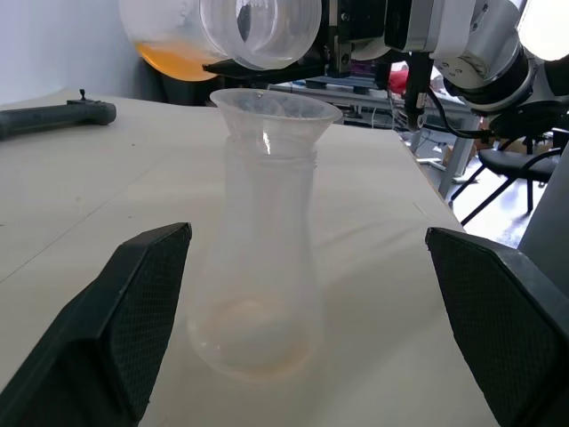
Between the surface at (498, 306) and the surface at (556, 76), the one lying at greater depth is the surface at (556, 76).
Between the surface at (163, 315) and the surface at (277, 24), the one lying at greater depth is the surface at (277, 24).
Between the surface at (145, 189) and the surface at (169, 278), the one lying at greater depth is the surface at (145, 189).
